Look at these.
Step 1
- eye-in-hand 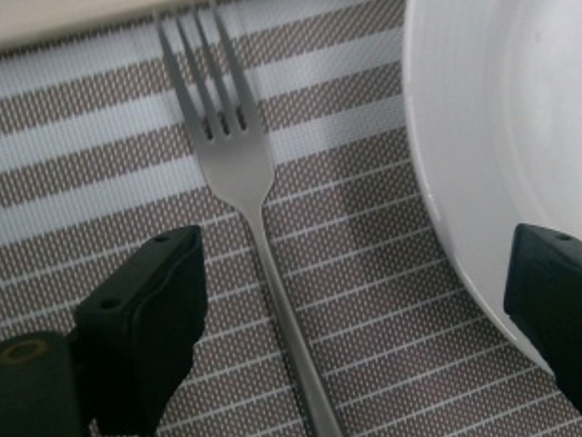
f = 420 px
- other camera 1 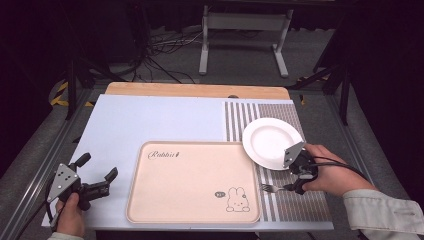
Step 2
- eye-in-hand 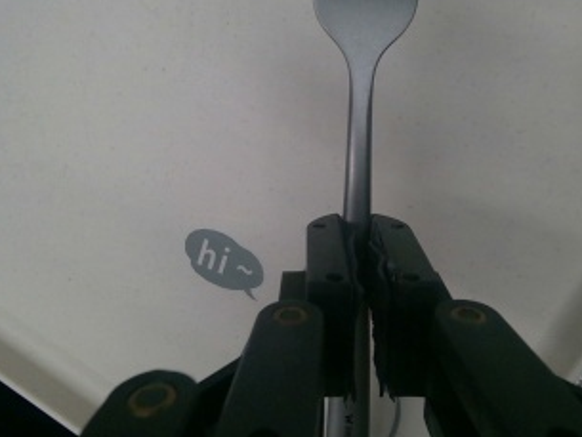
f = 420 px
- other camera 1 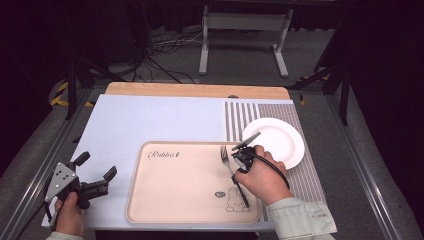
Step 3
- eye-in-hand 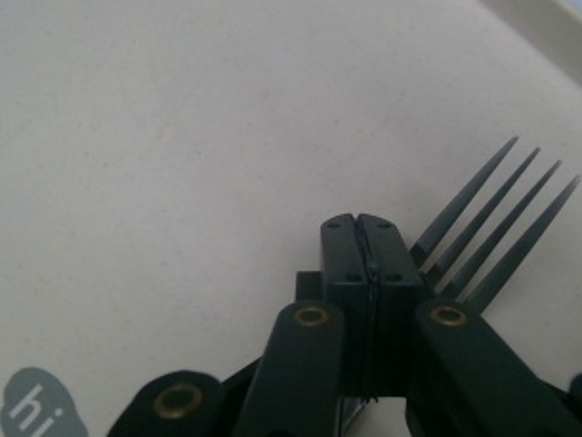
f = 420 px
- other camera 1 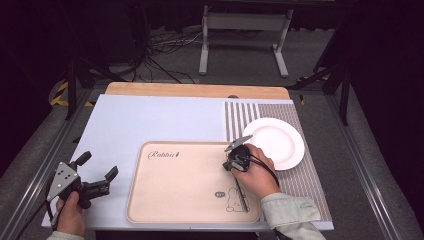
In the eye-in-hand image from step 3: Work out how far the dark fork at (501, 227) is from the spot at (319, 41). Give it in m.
0.082 m

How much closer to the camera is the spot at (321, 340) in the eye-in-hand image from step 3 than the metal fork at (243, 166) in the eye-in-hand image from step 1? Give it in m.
0.079 m

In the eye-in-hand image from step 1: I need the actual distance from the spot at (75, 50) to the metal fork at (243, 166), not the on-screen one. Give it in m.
0.065 m

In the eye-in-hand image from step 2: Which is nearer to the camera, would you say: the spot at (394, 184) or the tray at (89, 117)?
The spot at (394, 184)

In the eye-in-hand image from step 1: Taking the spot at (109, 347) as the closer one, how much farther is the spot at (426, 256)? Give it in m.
0.081 m

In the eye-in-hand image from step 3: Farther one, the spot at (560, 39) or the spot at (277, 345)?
The spot at (560, 39)

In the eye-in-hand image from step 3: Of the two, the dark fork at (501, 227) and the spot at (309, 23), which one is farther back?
The spot at (309, 23)

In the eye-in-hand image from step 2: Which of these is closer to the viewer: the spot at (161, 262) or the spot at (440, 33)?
The spot at (440, 33)

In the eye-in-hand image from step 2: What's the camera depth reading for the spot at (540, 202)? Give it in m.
0.123 m

